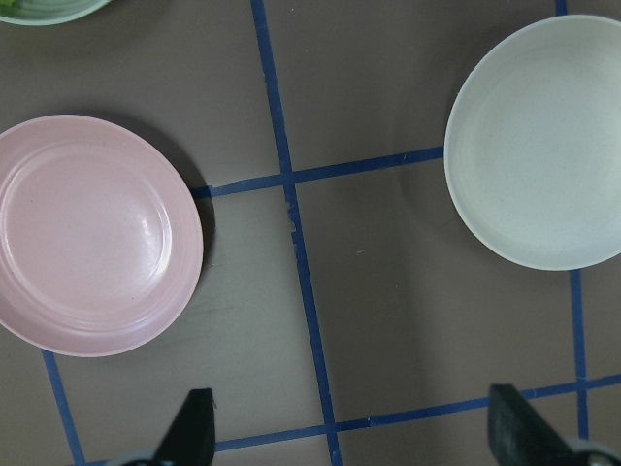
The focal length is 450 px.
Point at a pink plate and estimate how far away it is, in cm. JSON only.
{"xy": [102, 237], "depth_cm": 39.0}
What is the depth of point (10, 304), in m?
0.387
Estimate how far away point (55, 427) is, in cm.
42.6
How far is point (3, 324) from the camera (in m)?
0.380
